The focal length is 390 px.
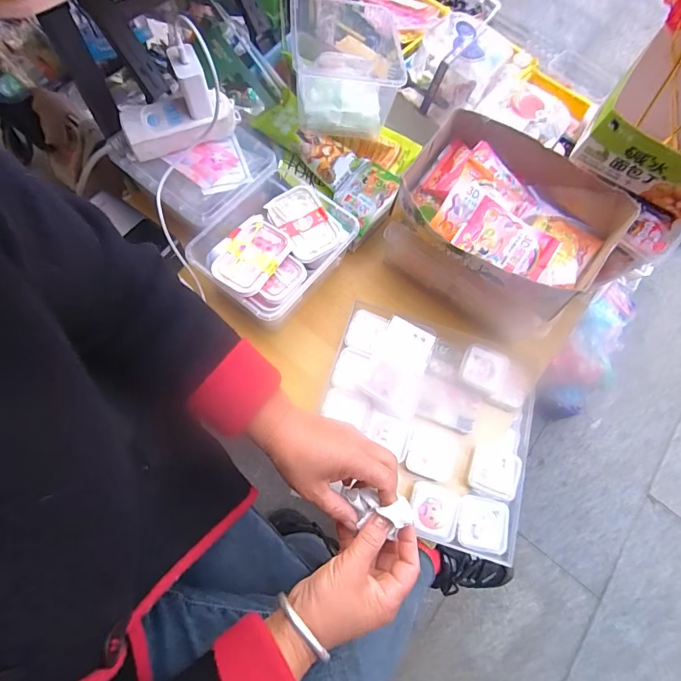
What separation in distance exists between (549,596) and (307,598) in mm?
866

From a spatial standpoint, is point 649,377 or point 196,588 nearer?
point 196,588

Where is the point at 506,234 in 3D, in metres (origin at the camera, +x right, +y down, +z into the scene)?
(0.183, -0.116, 0.425)

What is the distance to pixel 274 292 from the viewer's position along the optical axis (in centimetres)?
43.6

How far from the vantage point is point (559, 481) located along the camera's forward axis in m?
0.984

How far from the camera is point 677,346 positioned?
1.135 meters

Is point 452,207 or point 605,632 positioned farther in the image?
point 605,632

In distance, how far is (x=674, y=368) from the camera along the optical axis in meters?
1.116

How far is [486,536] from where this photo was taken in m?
0.428

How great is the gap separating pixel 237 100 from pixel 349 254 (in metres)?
0.268

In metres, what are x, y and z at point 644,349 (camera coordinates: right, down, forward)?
(0.883, 0.027, 1.123)

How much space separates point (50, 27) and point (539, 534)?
1216mm

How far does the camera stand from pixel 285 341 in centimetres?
49.9

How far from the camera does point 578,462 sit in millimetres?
1005

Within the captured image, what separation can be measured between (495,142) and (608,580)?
40.25 inches

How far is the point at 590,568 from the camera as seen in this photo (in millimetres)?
913

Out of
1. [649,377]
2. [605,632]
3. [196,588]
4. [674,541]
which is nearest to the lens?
[196,588]

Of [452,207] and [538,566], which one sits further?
[538,566]

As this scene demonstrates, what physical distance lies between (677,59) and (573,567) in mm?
990

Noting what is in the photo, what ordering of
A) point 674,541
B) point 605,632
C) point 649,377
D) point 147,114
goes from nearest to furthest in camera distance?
point 147,114, point 605,632, point 674,541, point 649,377

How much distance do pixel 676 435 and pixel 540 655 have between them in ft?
2.230

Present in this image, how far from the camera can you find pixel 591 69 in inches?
54.13

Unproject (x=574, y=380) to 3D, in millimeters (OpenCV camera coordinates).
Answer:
(488, 83, 807)
